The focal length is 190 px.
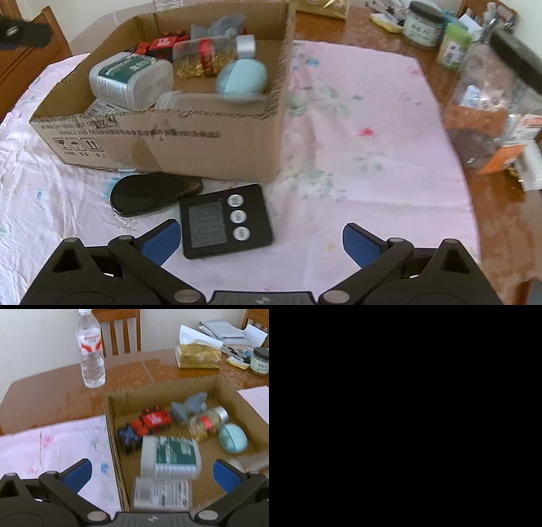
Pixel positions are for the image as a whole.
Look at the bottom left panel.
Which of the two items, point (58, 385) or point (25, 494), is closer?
point (25, 494)

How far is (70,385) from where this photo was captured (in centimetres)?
51.9

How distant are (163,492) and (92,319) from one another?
15.40 inches

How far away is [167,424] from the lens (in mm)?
338

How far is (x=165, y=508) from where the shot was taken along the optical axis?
0.236 metres

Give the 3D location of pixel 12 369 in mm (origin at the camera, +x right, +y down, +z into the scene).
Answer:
(-894, -345, 1132)

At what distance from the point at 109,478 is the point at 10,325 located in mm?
1226

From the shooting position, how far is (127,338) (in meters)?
1.156

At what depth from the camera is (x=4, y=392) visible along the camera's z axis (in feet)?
4.008

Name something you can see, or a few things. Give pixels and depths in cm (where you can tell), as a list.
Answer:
- gold tissue pack [198, 355]: 50.3 cm
- water bottle [90, 346]
- open cardboard box [251, 408]: 29.0 cm
- red band [206, 423]
- pale blue oval case [232, 438]: 28.7 cm
- green label [171, 457]: 24.4 cm

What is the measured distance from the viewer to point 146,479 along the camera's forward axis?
0.869ft

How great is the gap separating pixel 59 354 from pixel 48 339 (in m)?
0.137

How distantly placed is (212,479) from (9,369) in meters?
1.418

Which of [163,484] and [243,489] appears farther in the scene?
[163,484]

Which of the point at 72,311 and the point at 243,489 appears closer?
the point at 243,489

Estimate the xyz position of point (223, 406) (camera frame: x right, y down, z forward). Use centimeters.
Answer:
(19.5, -2.5, 38.2)

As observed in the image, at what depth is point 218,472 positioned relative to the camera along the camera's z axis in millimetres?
120

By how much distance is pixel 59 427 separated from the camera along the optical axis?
390 millimetres
